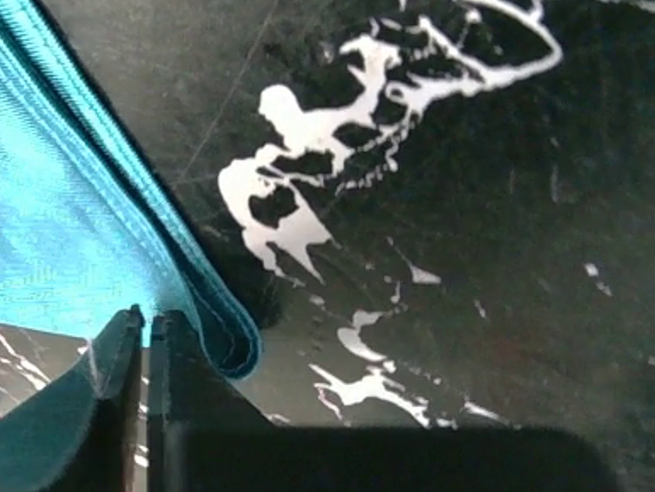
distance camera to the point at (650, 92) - 0.071m
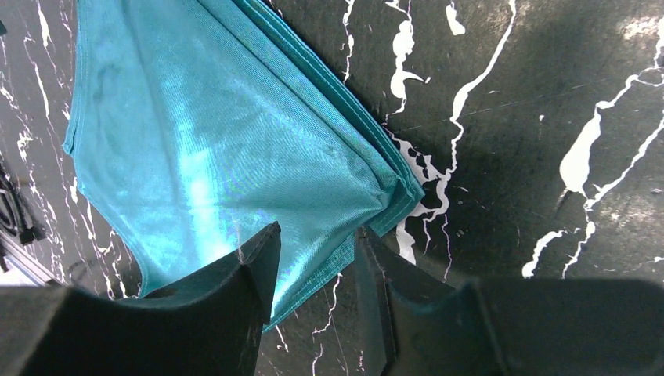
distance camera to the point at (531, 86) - 0.114m
